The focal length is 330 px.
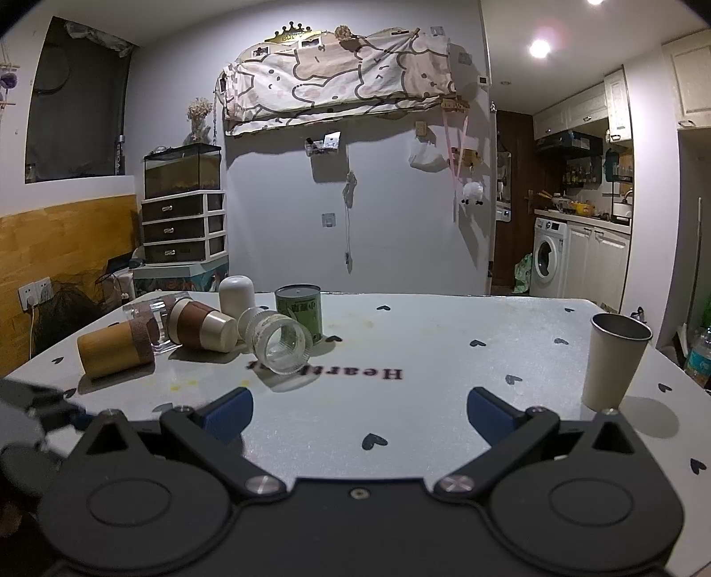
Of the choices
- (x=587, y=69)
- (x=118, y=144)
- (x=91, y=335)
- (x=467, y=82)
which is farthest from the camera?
(x=587, y=69)

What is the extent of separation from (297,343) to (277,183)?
1.039 meters

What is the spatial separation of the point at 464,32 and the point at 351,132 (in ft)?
2.219

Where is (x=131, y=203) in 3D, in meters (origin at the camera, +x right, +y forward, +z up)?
(-1.146, 1.282, 0.520)

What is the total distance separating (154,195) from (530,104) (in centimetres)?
311.9

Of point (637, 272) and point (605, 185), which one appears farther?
point (605, 185)

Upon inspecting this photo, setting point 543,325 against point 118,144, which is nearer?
point 543,325

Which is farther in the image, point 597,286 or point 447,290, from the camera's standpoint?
point 597,286

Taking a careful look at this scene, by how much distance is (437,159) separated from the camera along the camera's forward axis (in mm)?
1159

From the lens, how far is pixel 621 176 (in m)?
1.549

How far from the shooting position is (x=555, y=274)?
248.3cm

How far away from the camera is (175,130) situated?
1181mm

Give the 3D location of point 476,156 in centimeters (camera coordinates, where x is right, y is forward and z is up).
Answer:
(43.7, 112.9, 58.8)

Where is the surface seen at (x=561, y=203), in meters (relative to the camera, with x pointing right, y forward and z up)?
(1.811, 2.526, 0.953)

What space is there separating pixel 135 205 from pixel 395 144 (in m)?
1.283

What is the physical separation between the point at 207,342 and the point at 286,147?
1.029 metres

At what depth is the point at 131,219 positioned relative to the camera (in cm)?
130.0

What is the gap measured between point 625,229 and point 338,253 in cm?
171.8

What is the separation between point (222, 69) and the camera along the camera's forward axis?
108.4cm

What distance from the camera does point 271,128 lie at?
1.148 metres

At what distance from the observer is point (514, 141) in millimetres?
2824

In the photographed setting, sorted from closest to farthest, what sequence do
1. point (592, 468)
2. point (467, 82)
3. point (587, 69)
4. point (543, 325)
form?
point (592, 468) < point (543, 325) < point (467, 82) < point (587, 69)

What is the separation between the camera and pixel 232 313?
0.497 meters
